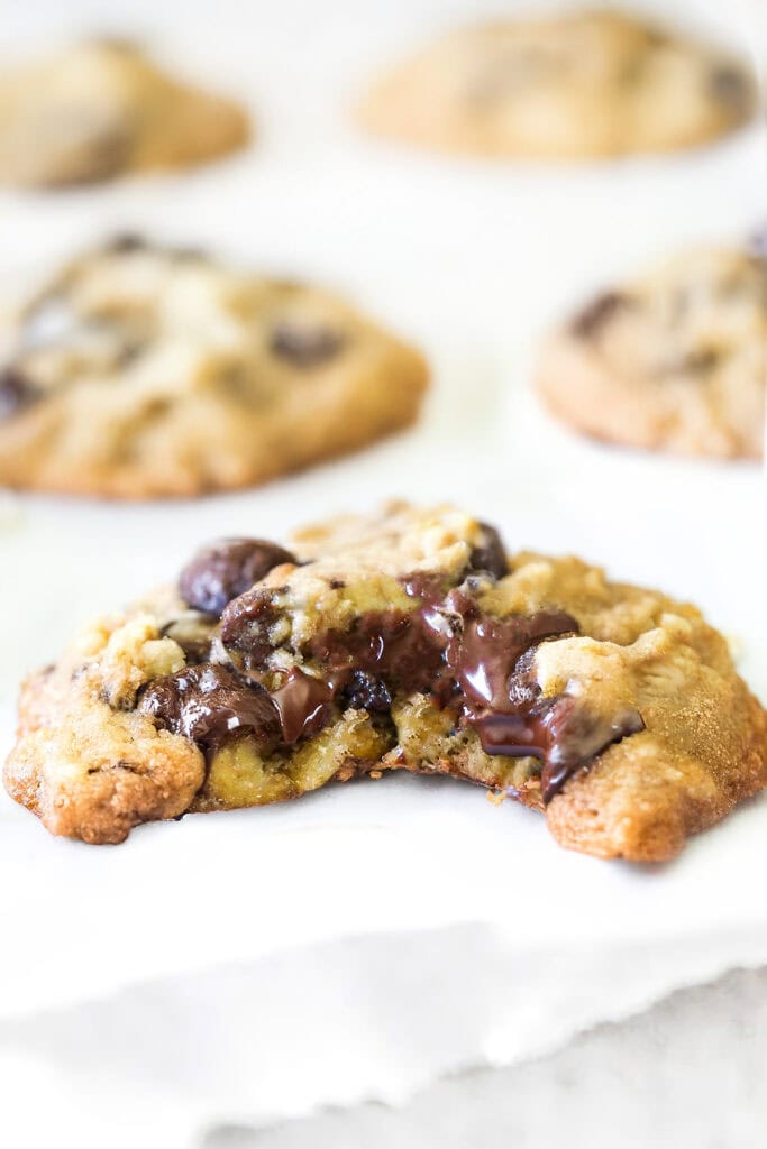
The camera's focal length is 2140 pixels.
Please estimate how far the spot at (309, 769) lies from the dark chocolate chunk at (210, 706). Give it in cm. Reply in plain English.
Around 1.2 centimetres.
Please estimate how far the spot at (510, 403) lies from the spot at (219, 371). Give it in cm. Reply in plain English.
Around 4.3 centimetres.
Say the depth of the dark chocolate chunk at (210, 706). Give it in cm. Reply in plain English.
That's 21.5 centimetres.
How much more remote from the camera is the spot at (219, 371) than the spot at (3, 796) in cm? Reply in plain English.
Just about 7.6 centimetres.
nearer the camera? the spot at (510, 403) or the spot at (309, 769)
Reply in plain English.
The nearer one is the spot at (309, 769).
